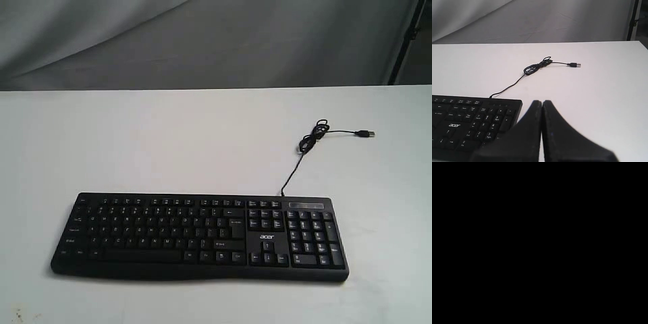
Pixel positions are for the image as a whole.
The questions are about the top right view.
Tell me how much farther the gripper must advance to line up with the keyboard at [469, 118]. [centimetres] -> 18.0cm along the approach axis.
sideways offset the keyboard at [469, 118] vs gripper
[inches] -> 5.4in left, more or less.
